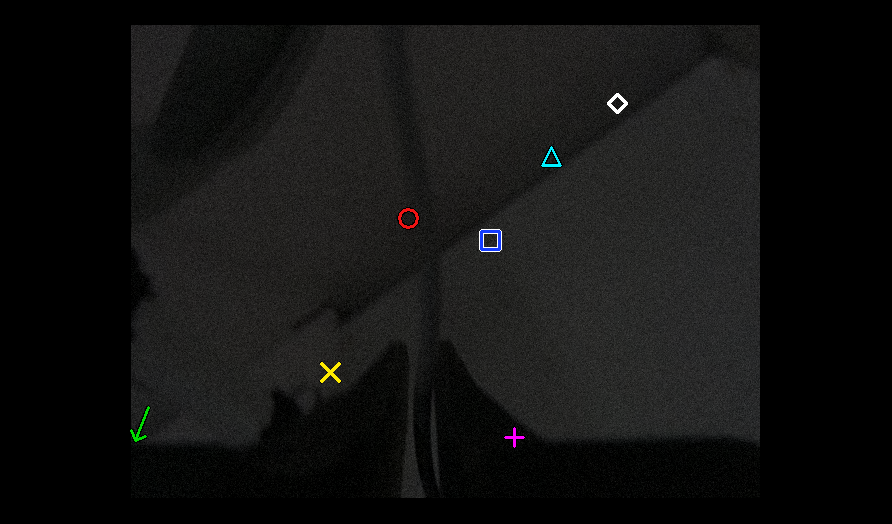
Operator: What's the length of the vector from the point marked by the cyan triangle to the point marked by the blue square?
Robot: Roughly 203mm
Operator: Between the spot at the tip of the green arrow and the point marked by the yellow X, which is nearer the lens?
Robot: The point marked by the yellow X
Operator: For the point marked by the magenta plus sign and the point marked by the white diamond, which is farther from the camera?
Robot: The point marked by the white diamond
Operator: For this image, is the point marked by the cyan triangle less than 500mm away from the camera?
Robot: No
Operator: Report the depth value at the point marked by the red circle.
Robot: Roughly 847mm
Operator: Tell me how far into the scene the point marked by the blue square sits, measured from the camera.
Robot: Roughly 755mm
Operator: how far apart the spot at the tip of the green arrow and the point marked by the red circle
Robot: Roughly 747mm
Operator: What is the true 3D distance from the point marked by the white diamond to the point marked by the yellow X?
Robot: Roughly 613mm
